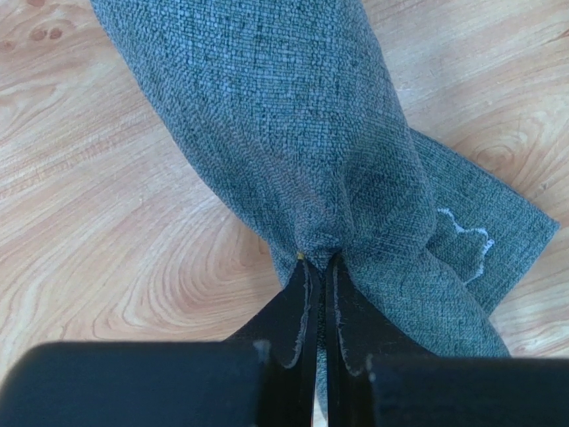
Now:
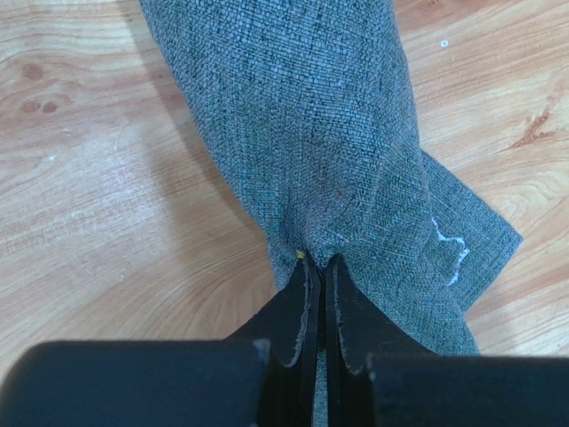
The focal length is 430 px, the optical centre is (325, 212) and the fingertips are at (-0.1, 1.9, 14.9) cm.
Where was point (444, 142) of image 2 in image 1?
[474, 36]
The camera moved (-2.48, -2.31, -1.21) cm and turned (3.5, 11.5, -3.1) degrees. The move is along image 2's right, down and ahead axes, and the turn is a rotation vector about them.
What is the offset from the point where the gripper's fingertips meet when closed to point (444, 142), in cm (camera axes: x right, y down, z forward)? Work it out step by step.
In image 1: (474, 36)
Lens distortion: small
Without the rotation = (474, 36) rotated by (-3.5, -11.5, 3.1) degrees = (388, 79)
Shift in y = 79 - 142 = -63 px
Pixels from centre = 79 - 212 = -133 px
Depth = (focal length × move down - pixels from centre × move ahead) / shift = (430 × (-2.31) - (-133) × (-1.21)) / (-63) = (-993.3 - 160.93) / (-63) = -1154.23 / (-63) = 18.3 cm
Right of the camera = (x - centre x) × depth / focal length = (444 - 325) × 18.3 / 430 = 5.1 cm
Down from the camera = (y - centre y) × depth / focal length = (142 - 212) × 18.3 / 430 = -3.0 cm
From the fingertips = (right, down, depth) - fingertips = (5.1, -3.0, 18.3) - (-0.1, 1.9, 14.9) = (5.2, -4.9, 3.4) cm
Between the fingers? no
